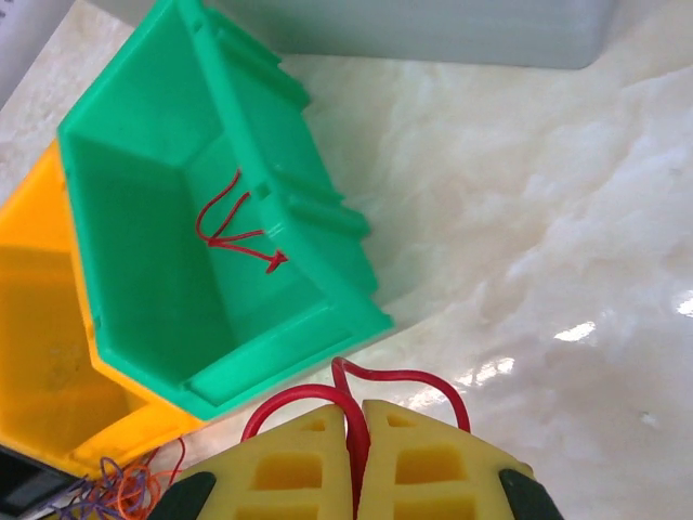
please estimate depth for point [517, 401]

around 17.5 cm

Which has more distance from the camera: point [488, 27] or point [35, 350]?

point [35, 350]

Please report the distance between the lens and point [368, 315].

around 17.3 cm

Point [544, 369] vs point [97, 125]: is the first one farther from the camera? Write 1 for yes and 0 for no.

0

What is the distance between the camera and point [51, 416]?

around 26.8 cm

